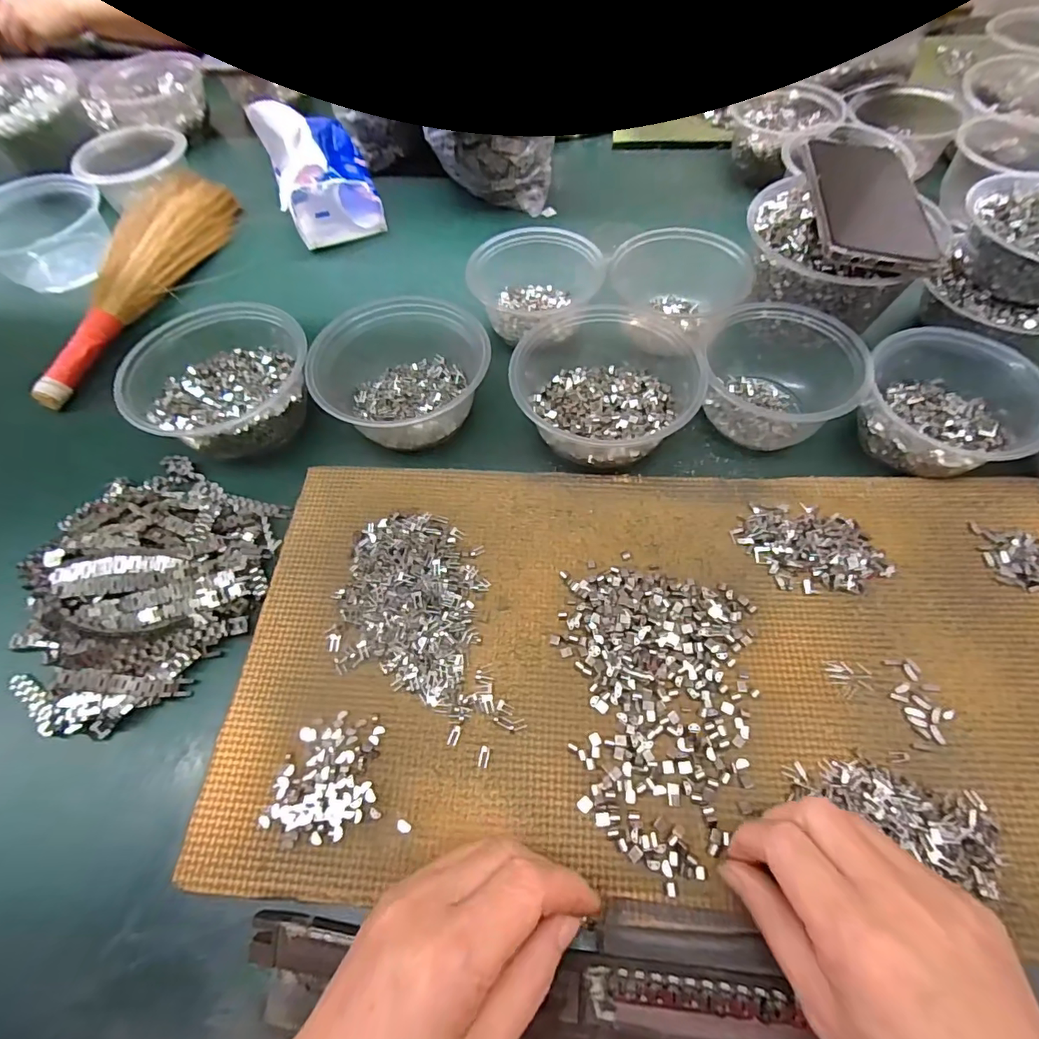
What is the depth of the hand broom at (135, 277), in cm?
49.6
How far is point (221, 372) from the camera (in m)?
0.36
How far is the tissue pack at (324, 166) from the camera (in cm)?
54.0
